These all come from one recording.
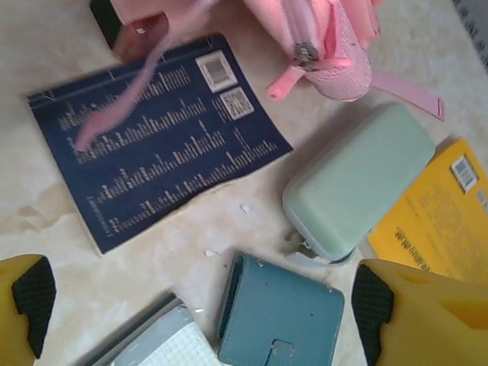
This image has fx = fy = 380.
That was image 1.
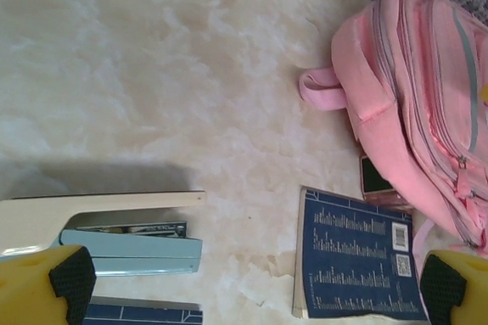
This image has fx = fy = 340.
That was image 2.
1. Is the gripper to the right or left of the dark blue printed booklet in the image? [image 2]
left
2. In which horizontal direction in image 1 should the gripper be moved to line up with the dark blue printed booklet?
left
